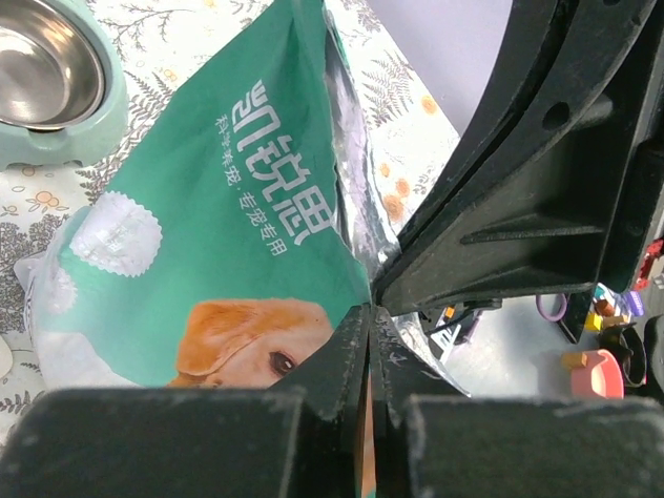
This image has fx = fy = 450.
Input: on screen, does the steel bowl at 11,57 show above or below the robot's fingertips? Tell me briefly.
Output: In the photo, the steel bowl at 11,57 is above the robot's fingertips.
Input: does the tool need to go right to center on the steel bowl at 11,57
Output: no
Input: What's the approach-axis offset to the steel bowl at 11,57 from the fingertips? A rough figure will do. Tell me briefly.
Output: About 28 cm along the axis.
